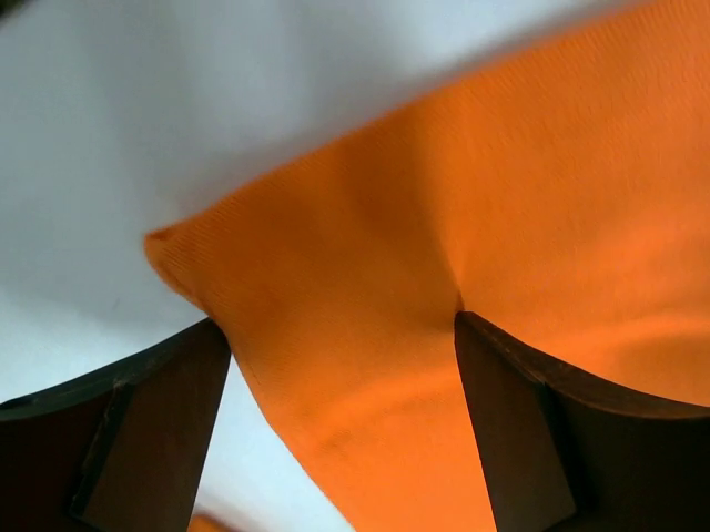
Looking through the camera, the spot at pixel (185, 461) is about 4.3 inches away.
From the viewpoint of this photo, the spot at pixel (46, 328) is 5.8 inches away.
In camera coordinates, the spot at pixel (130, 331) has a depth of 5.9 inches.
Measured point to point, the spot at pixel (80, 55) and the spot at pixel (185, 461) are 4.1 inches apart.
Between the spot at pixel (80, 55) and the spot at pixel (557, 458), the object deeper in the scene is the spot at pixel (80, 55).
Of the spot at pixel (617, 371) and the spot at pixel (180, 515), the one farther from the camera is the spot at pixel (617, 371).
